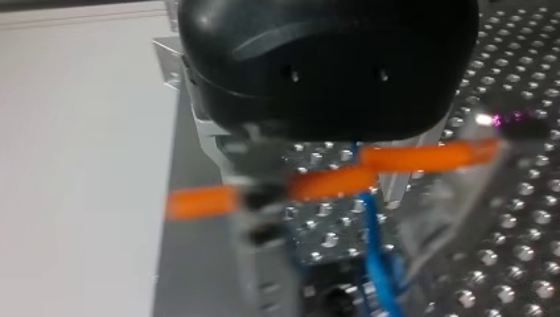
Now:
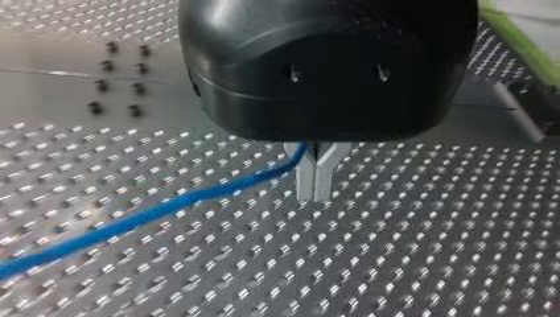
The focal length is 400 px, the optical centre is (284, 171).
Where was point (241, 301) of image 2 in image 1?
out of view
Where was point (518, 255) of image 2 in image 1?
out of view
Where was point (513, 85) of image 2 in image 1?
out of view
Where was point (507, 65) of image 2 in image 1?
out of view
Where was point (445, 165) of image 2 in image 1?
out of view
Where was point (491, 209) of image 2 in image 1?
out of view
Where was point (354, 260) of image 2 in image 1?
out of view
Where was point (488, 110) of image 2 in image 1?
out of view
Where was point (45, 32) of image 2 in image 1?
out of view
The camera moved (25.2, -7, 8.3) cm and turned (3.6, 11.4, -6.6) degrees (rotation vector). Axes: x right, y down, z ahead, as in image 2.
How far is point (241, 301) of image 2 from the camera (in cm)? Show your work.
Same point in image 1: out of view, so can't triangulate
Depth by eye ≈ 24.5 cm
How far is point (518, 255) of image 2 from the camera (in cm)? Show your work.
Same point in image 1: out of view, so can't triangulate
Depth by eye ≈ 31.7 cm
